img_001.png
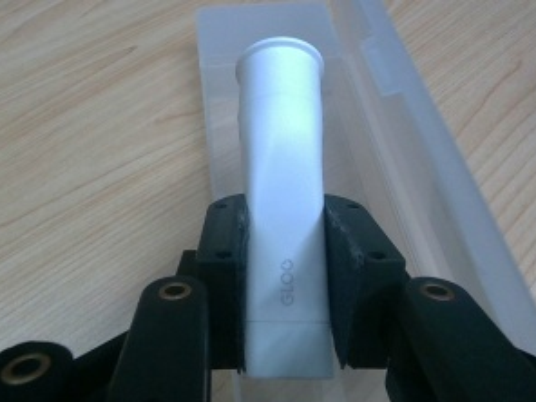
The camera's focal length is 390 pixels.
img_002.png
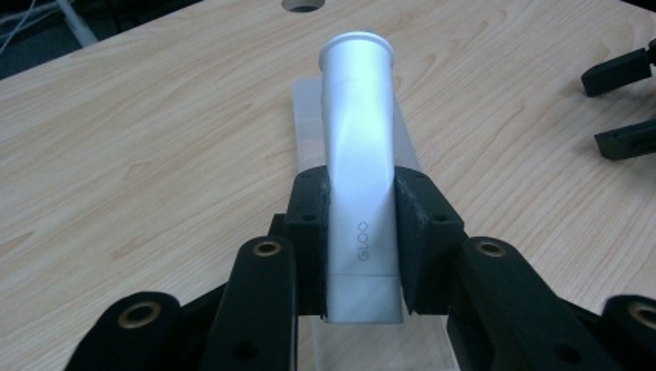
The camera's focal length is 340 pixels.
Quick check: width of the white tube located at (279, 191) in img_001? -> 1.9 cm
